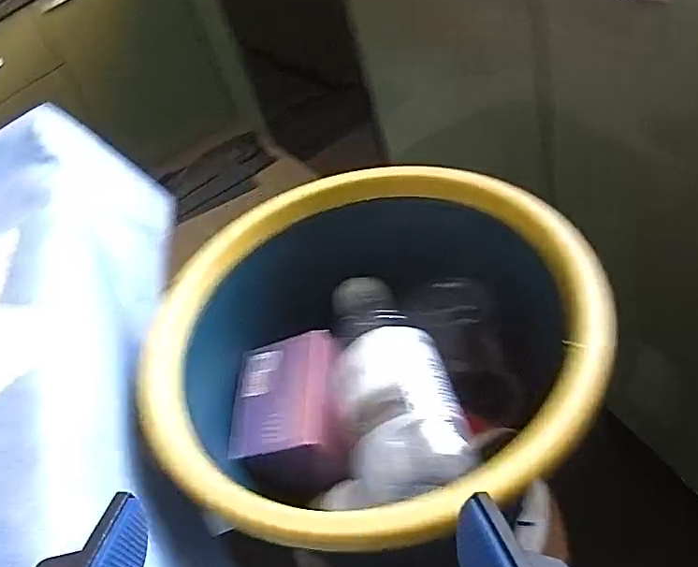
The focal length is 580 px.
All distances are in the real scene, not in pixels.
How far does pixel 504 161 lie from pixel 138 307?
0.531m

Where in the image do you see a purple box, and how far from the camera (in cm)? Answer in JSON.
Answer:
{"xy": [289, 402], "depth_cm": 32.6}

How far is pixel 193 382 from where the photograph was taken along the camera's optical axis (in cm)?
31.2

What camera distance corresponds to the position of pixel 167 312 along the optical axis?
1.021 feet

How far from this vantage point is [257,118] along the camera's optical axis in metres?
1.629

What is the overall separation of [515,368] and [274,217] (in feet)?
0.578

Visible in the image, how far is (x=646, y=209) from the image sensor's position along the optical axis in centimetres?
55.4

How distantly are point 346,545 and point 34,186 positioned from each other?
342mm

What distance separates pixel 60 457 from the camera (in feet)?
0.677

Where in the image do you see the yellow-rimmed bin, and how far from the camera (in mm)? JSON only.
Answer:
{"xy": [372, 186], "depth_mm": 354}

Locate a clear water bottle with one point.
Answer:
[390, 392]

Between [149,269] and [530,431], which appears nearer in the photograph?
[530,431]

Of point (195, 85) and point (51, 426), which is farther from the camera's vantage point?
point (195, 85)

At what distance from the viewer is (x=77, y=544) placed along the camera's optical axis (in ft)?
0.588

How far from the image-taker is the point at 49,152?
40.9 cm

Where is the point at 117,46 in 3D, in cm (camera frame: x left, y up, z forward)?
(64.1, 70.2, 146.4)

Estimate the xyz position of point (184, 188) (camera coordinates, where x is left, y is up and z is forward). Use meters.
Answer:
(0.502, 0.303, 1.727)

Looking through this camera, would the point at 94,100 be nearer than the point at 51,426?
No

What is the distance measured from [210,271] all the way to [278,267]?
0.156ft

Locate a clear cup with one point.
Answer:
(456,318)

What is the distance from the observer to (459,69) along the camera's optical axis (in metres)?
0.712
